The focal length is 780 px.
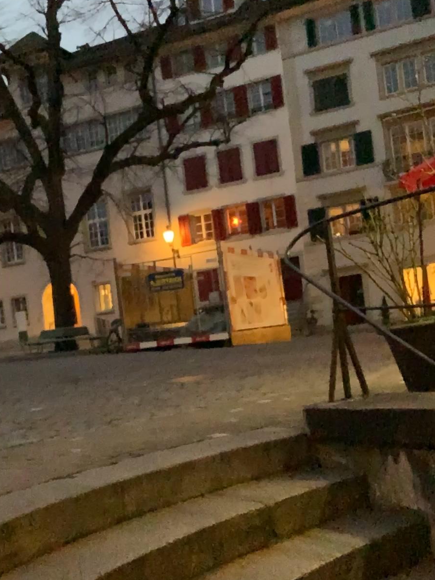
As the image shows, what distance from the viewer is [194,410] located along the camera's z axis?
4.72m

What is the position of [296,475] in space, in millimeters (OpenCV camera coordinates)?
(353, 834, 3482)

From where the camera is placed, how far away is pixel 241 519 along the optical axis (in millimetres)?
2950

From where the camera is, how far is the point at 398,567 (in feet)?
10.2

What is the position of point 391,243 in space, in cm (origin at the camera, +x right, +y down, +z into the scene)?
(91, -24, 414)

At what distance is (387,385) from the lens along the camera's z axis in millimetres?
3849

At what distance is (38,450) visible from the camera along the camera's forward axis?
383 cm

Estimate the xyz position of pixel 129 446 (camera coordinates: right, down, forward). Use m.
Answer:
(-0.44, 0.78, 3.80)

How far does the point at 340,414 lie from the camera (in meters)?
3.39

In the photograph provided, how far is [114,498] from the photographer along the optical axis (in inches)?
114

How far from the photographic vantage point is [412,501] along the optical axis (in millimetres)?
3258

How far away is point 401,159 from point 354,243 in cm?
51

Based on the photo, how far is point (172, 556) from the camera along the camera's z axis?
2.60 metres
